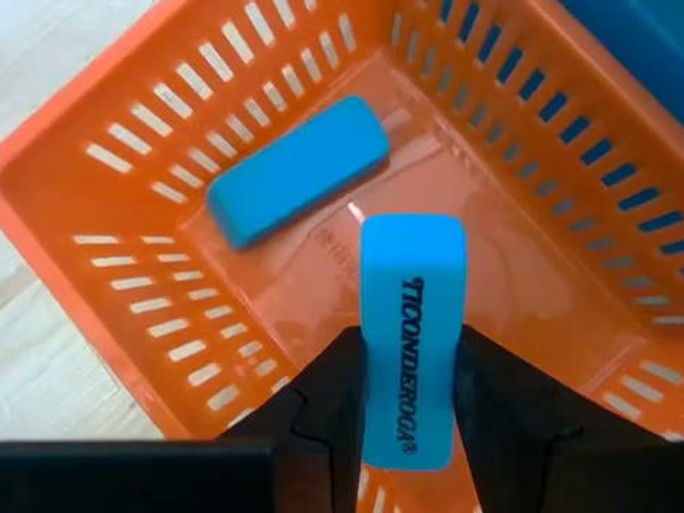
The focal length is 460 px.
Input: In the actual world, the point at x=358, y=97 is how far from the point at x=459, y=52? Measure in millimeters. Return JSON.
Output: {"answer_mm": 36}
Input: am i right that the point at x=184, y=232 is further from camera than the point at x=87, y=117
Return JSON.
Output: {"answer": true}
Input: Estimate, in the real 3D scene, the distance from the point at x=184, y=232 to the point at x=617, y=280. Measure in millimeters. Return JSON.
Output: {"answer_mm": 133}
Input: Which lies at a shorter distance from the camera: the point at x=332, y=345 or the point at x=338, y=423? Return JSON.
Output: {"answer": "point at x=338, y=423"}
Input: What's the z-distance of the point at x=459, y=52 from the camera? Measure in millimeters. Return JSON.
Output: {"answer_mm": 116}
Input: the depth at the point at x=358, y=97? Measure in millimeters. Return JSON.
Output: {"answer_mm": 142}
Input: how far is it the point at x=338, y=423 to the point at x=332, y=345
Measure in millimeters. Return JSON.
Output: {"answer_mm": 29}
